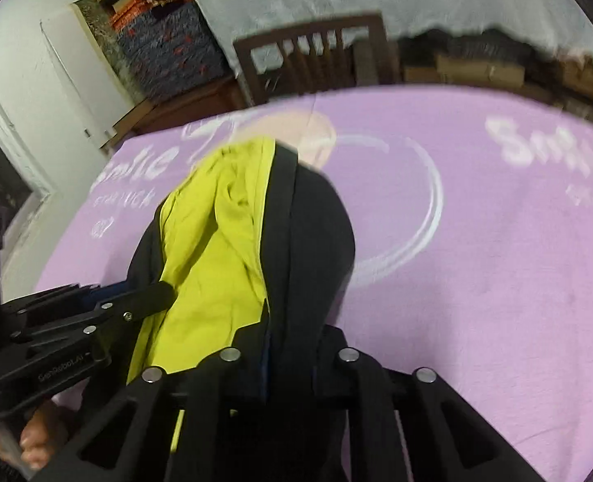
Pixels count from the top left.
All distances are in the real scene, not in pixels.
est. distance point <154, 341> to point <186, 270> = 4.8 centimeters
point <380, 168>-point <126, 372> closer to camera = point <126, 372>
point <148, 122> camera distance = 94.5 centimeters
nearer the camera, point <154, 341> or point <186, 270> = point <154, 341>
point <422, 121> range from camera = 19.6 centimeters
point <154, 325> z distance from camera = 12.4 centimeters
